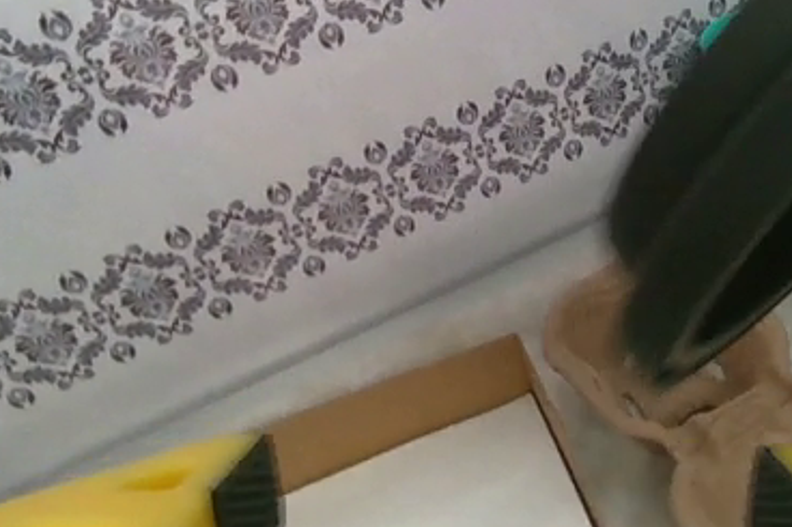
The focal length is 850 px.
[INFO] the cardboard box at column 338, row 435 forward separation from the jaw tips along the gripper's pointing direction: 245 mm
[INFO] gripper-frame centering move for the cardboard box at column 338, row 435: 86 mm to the left, 224 mm down
